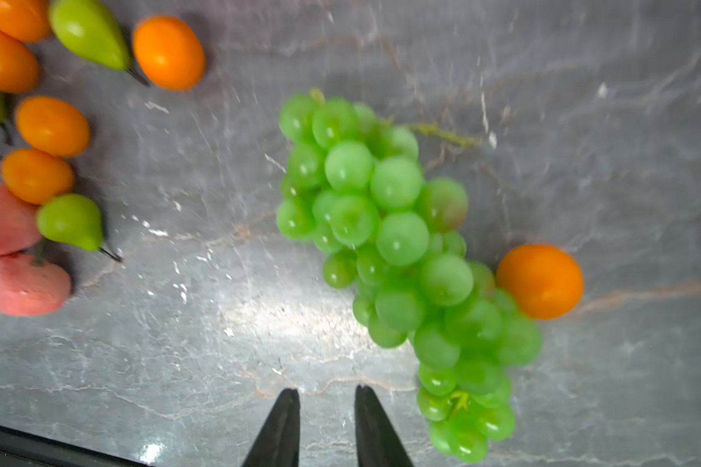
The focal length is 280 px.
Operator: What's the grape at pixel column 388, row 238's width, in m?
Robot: 0.018 meters
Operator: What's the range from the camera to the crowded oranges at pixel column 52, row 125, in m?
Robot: Maybe 0.159 meters.
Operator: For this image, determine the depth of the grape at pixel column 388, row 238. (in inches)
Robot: The grape at pixel column 388, row 238 sits about 3.8 inches away.
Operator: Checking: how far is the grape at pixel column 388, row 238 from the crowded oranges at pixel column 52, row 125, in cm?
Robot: I get 20.0 centimeters.
